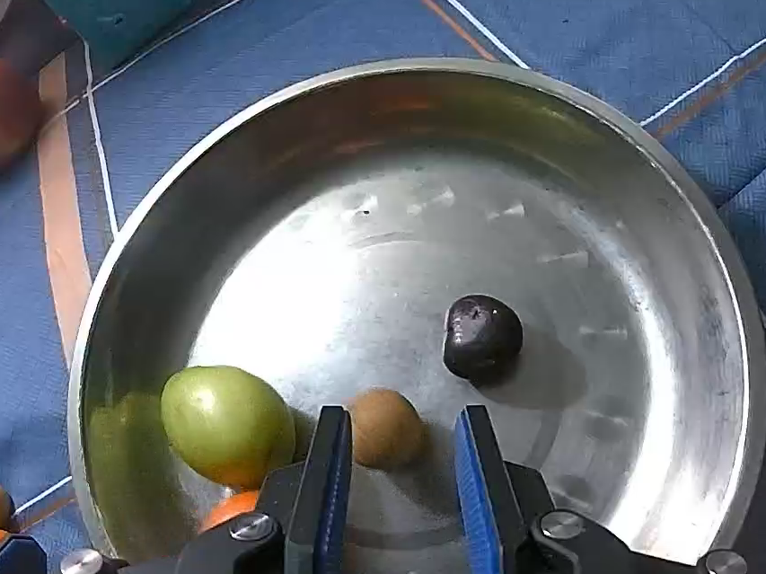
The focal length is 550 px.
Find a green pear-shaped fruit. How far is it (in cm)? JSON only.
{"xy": [226, 419], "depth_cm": 16.0}
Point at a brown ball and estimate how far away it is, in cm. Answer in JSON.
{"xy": [391, 436], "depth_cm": 16.8}
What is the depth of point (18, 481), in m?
0.202
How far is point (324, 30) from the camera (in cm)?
26.8
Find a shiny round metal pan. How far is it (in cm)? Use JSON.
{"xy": [306, 250], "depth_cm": 21.7}
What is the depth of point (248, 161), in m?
0.214
